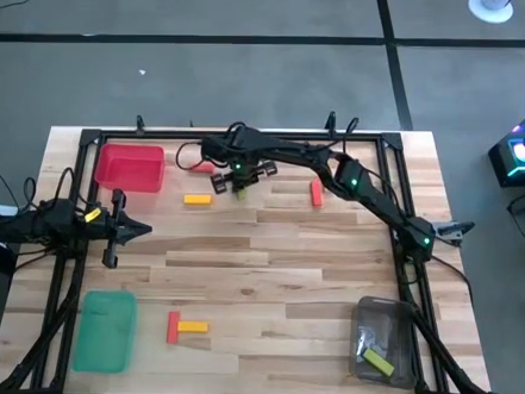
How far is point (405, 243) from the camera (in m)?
0.925
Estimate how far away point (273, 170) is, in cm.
103.2
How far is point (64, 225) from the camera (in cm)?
80.6
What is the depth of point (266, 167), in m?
1.033
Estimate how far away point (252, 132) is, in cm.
86.7
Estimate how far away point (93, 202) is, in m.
0.828
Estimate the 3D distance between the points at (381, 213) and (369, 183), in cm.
8.1
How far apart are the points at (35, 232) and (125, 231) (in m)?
0.199
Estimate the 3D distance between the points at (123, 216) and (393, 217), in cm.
62.4
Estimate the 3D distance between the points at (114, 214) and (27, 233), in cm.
19.2
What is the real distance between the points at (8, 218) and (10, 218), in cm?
0.3
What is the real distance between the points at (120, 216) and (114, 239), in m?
0.055
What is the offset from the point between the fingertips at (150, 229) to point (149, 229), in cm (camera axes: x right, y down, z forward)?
-0.2, -0.1, -0.6
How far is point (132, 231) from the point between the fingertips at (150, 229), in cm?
4.1
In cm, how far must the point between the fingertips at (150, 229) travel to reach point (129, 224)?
5.0
